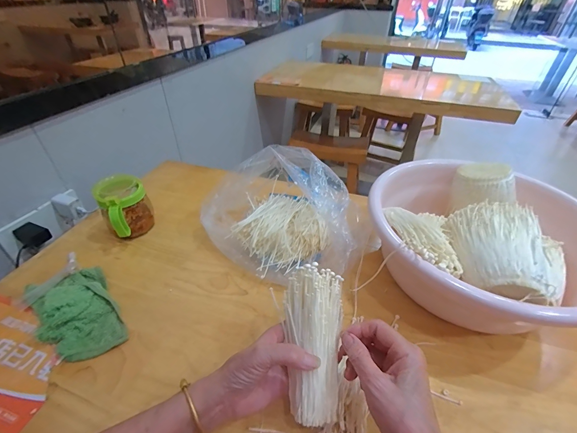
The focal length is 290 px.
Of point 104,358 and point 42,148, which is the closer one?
point 104,358

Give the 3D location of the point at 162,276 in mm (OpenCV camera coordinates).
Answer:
(-208, 100, 475)

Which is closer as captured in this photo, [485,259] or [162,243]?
[485,259]

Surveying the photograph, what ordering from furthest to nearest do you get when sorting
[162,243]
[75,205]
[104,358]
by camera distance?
[75,205] > [162,243] > [104,358]

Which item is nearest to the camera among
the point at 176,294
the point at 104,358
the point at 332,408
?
the point at 332,408

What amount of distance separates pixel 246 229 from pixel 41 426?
0.347 meters

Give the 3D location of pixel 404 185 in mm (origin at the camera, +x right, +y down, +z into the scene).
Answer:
(217, -58, 535)

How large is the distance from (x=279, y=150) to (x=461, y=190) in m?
0.335

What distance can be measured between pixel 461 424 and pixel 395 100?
56.30 inches

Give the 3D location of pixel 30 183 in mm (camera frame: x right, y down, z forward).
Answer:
(-523, -66, 589)

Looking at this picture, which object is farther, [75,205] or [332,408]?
[75,205]

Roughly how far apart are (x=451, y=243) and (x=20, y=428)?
559mm

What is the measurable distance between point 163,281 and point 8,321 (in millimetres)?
210

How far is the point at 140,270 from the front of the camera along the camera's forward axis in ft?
1.603

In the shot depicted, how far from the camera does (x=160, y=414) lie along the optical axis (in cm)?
27.5

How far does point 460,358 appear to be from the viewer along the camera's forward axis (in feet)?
1.262

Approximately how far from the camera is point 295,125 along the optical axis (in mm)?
2488

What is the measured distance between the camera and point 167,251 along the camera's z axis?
21.05 inches

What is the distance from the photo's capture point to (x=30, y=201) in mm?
594

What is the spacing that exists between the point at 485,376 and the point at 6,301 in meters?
0.693

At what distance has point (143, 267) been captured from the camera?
49.5 cm

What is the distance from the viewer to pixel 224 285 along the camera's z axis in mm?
470

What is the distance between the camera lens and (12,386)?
35.0 cm
